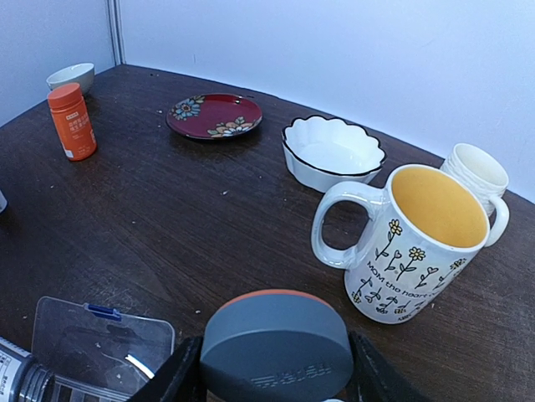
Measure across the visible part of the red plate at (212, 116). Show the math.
Physical size ≈ 15.6 cm
Edge pixels: (166, 116), (262, 116)
Size in pixels = 262 - 166 = 96 px
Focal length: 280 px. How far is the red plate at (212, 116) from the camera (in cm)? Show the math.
Depth = focal length × physical size / size in pixels = 280 × 15.6 / 96 = 45.5 cm
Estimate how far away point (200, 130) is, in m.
0.421
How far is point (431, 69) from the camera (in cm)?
40.3
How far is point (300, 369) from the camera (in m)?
0.075
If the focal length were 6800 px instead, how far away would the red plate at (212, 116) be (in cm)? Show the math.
Depth = focal length × physical size / size in pixels = 6800 × 15.6 / 96 = 1105.0 cm
